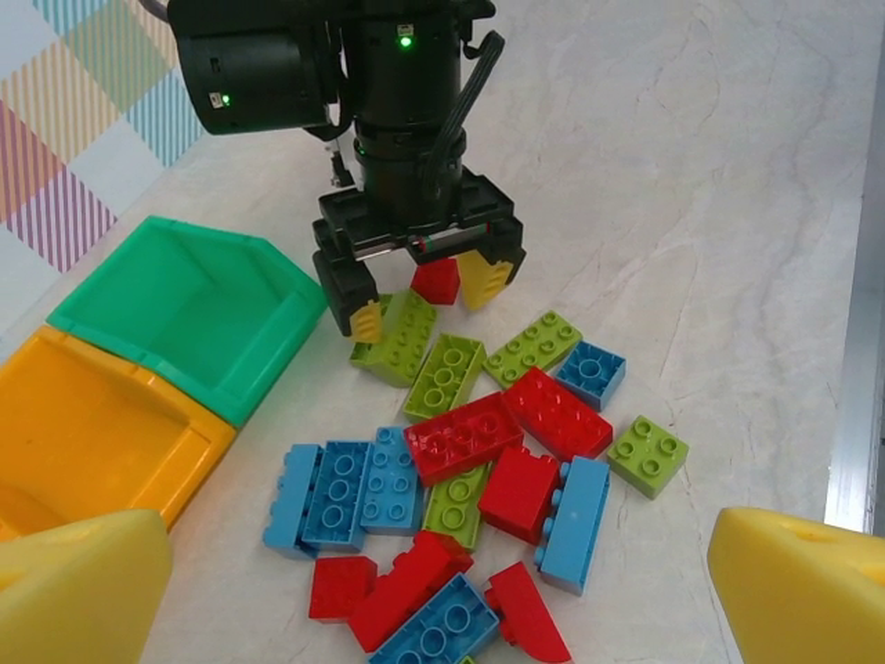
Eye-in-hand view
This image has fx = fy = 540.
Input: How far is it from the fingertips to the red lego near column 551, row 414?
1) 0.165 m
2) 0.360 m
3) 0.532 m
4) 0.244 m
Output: 4) 0.244 m
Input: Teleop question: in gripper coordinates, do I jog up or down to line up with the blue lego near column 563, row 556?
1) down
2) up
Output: 1) down
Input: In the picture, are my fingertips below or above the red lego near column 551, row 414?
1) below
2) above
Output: 1) below
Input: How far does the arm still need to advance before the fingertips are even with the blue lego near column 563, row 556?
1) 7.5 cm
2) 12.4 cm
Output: 2) 12.4 cm
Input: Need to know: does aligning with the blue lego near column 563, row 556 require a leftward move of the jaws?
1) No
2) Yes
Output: 1) No
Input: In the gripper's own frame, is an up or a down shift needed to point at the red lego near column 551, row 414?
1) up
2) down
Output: 2) down
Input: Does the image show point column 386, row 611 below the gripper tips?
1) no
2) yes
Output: 2) yes
